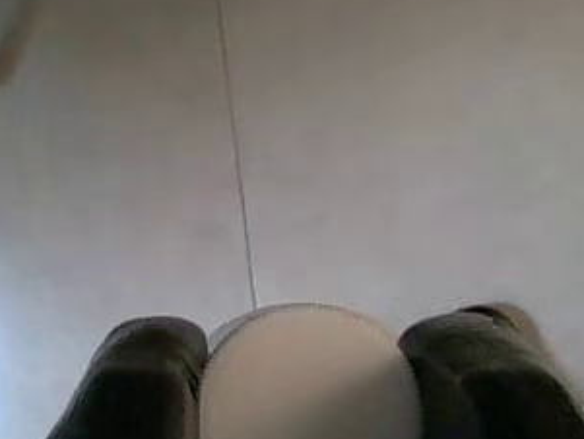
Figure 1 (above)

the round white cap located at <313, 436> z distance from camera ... 8.4cm
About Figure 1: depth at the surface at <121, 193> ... 70.5cm
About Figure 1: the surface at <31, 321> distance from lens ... 71.9cm
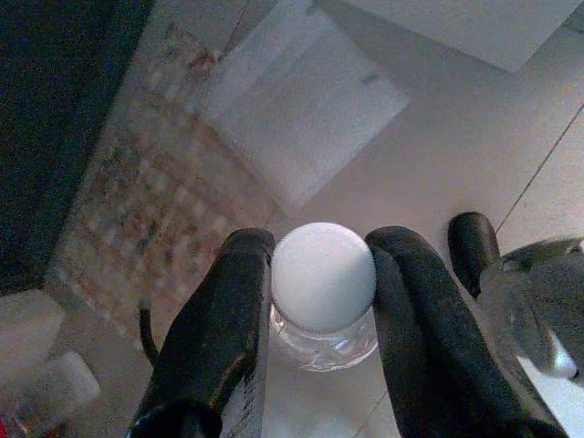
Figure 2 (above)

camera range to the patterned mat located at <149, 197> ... 77.0cm
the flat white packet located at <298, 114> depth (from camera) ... 65.6cm
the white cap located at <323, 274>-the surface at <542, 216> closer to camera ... the white cap located at <323, 274>
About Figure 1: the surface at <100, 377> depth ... 7.6cm
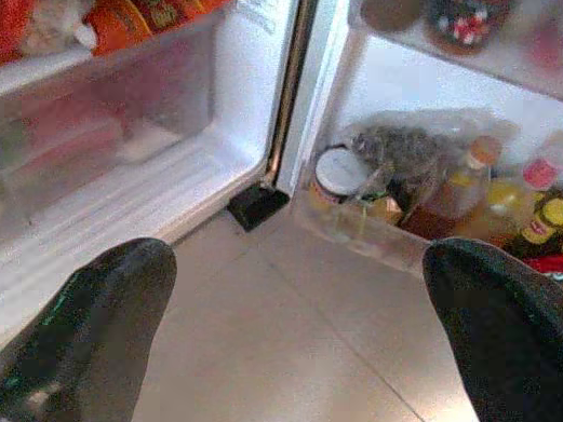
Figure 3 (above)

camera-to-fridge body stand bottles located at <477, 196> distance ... 58.5cm
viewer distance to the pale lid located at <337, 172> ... 63.4cm
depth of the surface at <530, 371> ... 7.0cm
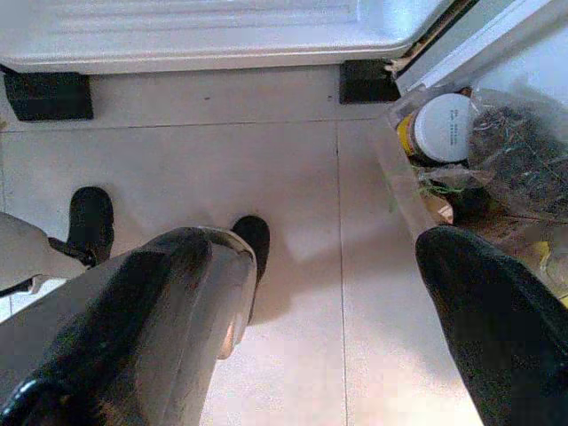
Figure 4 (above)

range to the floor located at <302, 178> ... 61.8cm
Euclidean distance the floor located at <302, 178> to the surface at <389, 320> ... 29.3cm
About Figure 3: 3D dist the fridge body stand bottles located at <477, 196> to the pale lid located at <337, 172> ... 18.7cm
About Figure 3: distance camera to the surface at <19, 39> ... 43.6cm
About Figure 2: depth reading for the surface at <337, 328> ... 8.4cm
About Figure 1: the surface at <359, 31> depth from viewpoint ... 66.9cm
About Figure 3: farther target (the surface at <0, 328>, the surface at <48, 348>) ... the surface at <0, 328>
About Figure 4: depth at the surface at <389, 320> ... 63.1cm
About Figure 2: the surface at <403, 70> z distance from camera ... 59.9cm
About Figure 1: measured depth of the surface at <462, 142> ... 64.7cm
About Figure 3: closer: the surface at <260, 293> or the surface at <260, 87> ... the surface at <260, 87>
